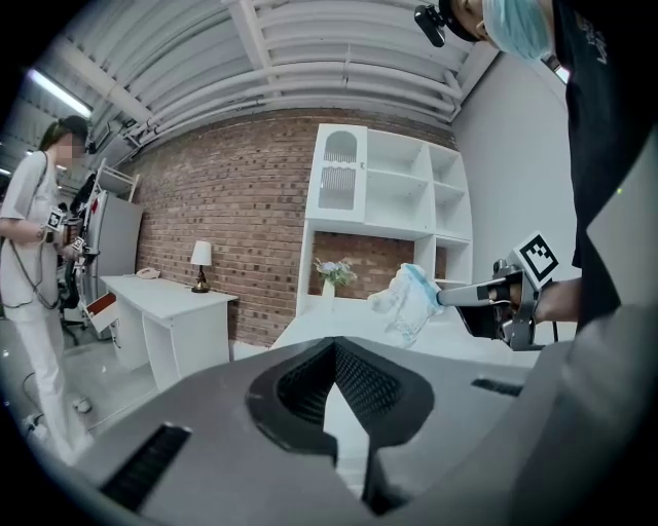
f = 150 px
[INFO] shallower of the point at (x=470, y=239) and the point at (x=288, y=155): the point at (x=470, y=239)
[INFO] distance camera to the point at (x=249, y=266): 43 in
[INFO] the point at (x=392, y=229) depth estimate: 32 in
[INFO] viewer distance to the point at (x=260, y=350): 42 in
